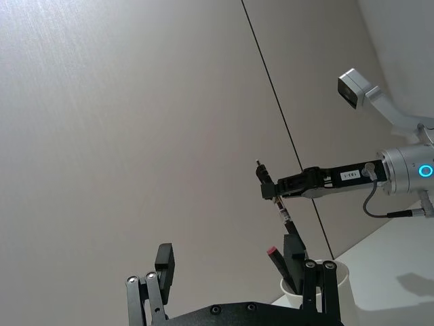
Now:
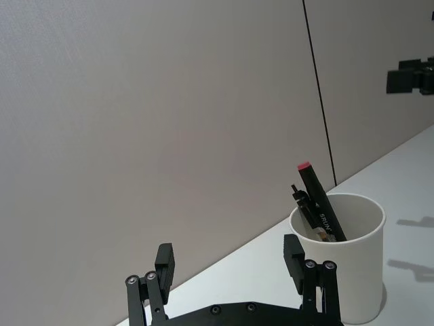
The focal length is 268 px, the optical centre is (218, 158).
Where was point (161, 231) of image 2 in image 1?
[178, 300]
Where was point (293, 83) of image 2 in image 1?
[281, 174]
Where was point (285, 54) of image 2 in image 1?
[272, 153]
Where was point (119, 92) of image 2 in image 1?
[149, 188]
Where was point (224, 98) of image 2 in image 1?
[226, 188]
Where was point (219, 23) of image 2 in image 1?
[220, 136]
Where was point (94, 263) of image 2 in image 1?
out of view
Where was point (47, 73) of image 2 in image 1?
[103, 178]
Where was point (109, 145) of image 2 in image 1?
[140, 227]
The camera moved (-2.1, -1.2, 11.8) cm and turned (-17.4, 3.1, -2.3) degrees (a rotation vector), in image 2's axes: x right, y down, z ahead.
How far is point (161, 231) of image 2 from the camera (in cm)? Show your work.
In image 1: (178, 300)
Lens distortion: small
With the camera's turn undone = (178, 300) rotated by (17.4, -3.1, 2.3) degrees = (164, 207)
Shift in y = 207 - 231 = -24 px
Pixels from centre = 207 - 158 = 49 px
Depth = (focal length · move down - pixels from centre · move ahead) / shift = (268 · (-1.2) - 49 · 11.8) / (-24) = (-321.6 - 578.2) / (-24) = -899.8 / (-24) = 37.5 cm
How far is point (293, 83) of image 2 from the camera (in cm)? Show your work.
In image 1: (281, 174)
Lens distortion: small
With the camera's turn undone = (281, 174) rotated by (17.4, -3.1, 2.3) degrees = (268, 94)
Shift in x = 268 - 293 = -25 px
Pixels from centre = 268 - 218 = 50 px
Depth = (focal length · move right - pixels from centre · move ahead) / shift = (268 · (-2.1) - 50 · 11.8) / (-25) = (-562.8 - 590) / (-25) = -1152.8 / (-25) = 46.1 cm
